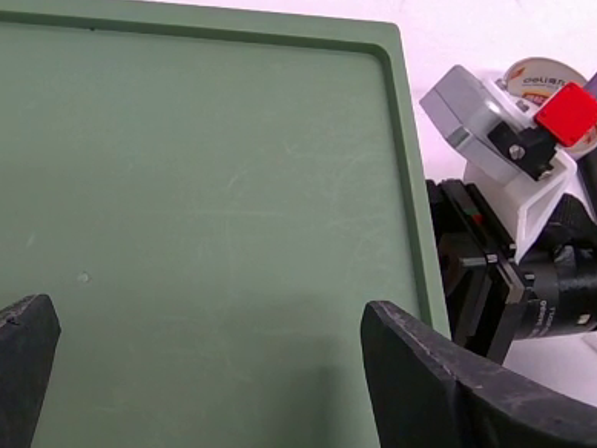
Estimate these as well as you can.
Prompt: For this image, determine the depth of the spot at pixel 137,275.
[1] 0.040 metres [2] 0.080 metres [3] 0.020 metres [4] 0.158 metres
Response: 4

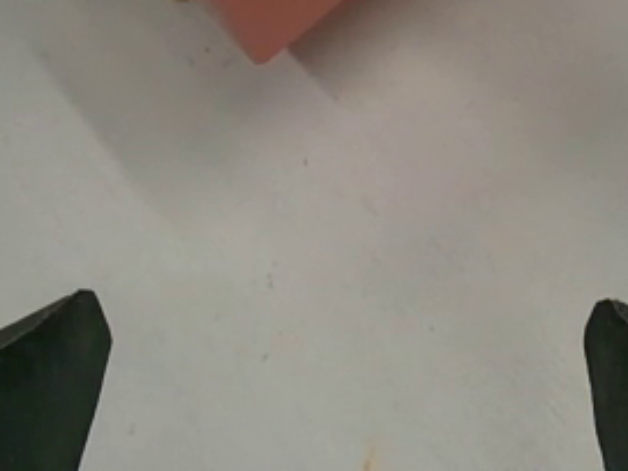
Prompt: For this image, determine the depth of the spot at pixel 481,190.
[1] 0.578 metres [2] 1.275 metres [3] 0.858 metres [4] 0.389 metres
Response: 4

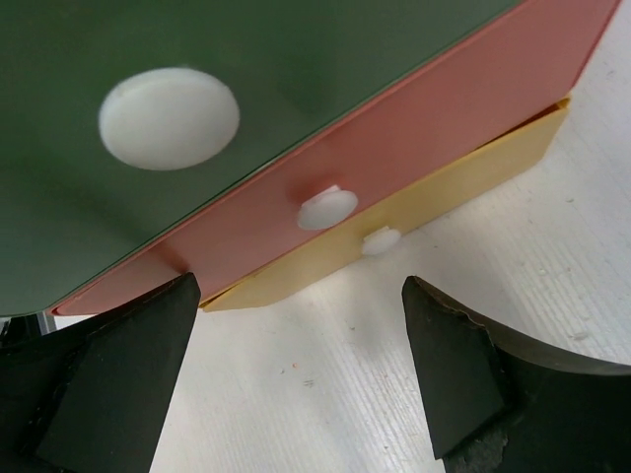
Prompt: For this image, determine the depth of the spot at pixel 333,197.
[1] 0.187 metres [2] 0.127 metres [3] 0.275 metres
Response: 2

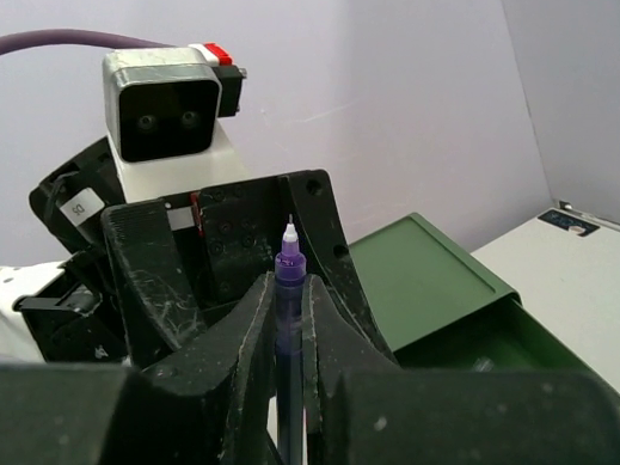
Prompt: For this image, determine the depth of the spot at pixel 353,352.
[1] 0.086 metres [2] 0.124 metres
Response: 1

